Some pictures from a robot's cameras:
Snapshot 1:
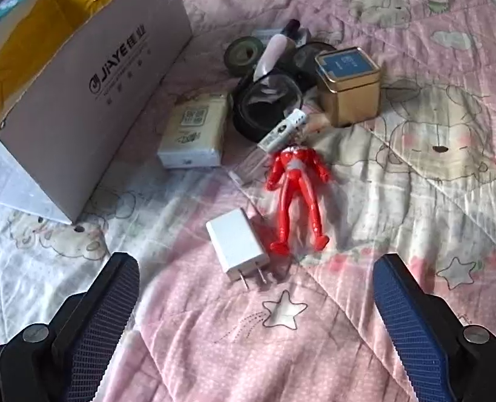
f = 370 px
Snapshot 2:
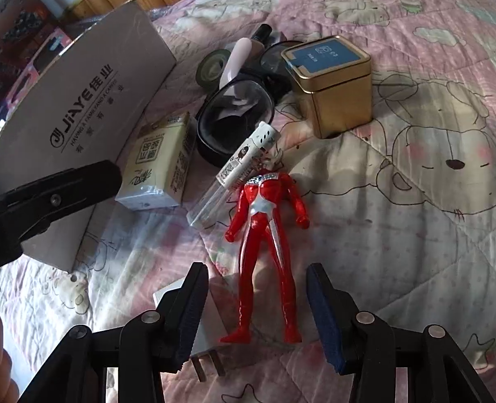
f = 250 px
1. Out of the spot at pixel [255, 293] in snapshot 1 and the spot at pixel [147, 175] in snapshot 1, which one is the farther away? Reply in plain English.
I'd go with the spot at pixel [147, 175] in snapshot 1.
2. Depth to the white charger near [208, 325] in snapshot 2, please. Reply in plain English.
117 millimetres or so.
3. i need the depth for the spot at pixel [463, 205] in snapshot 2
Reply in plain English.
Depth: 107 millimetres.
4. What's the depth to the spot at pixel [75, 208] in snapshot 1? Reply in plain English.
It's 313 millimetres away.
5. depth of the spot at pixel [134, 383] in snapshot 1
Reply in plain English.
224 millimetres.
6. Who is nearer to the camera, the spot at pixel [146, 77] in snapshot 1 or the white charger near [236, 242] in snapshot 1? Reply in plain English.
The closer one is the white charger near [236, 242] in snapshot 1.
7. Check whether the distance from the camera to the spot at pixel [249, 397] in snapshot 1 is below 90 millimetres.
no
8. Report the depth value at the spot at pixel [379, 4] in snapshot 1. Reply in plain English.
That's 438 millimetres.
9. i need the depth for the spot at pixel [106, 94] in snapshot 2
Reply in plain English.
That's 220 millimetres.
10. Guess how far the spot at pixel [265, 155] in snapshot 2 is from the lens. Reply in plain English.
About 160 millimetres from the camera.
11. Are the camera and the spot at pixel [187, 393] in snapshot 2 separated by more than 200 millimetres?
no
